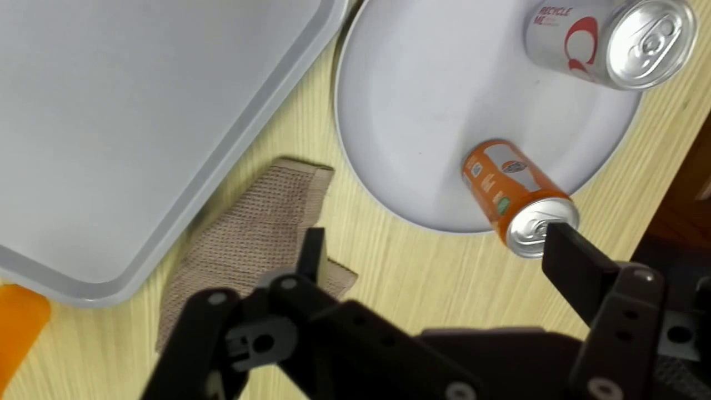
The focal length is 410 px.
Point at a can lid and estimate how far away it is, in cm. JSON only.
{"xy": [554, 209], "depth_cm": 28.7}
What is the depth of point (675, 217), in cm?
116.5
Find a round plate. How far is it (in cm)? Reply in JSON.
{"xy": [442, 89], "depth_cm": 34.5}
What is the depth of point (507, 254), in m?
0.439
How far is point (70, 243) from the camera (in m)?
0.382
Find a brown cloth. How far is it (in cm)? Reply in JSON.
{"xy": [248, 245], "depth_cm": 36.0}
